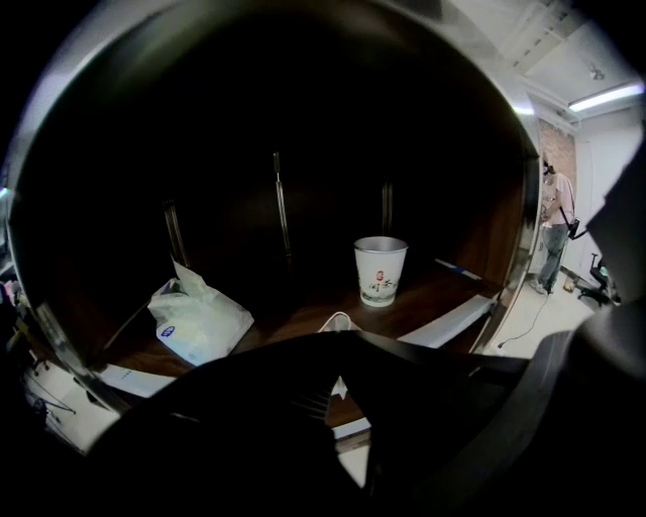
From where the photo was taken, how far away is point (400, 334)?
15.6cm

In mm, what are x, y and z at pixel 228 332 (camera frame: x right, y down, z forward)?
(-113, 87, 146)

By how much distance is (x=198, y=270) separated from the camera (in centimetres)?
38.9

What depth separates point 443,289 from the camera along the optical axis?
223 millimetres

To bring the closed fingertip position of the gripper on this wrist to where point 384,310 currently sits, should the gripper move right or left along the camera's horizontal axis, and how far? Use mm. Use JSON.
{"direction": "right", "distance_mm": 70}

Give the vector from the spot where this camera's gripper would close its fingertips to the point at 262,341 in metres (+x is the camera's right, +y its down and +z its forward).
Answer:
(-0.085, 0.048, 0.050)

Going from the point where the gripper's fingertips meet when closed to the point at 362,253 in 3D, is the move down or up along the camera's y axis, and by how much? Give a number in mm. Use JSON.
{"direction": "up", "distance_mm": 57}

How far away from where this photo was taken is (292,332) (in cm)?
17.4

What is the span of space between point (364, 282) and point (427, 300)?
0.109 meters

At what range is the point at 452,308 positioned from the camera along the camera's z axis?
17.9cm

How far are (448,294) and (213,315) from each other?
0.332 meters

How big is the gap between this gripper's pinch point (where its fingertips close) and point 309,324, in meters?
0.090

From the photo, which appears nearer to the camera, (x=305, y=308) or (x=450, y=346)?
(x=450, y=346)

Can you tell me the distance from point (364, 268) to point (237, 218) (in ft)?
1.255

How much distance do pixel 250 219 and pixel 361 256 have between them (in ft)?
1.159

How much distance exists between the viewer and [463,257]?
269 mm

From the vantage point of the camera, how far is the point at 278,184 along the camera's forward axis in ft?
1.275

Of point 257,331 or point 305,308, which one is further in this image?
point 305,308

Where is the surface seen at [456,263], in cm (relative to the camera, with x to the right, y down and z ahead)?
(29.5, 1.4, 28.9)

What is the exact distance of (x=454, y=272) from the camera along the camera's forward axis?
0.269 metres

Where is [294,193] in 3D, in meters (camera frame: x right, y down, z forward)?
(-0.095, -0.180, 0.408)

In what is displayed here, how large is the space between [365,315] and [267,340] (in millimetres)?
129

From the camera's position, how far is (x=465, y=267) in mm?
267

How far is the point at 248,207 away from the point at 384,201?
426 mm
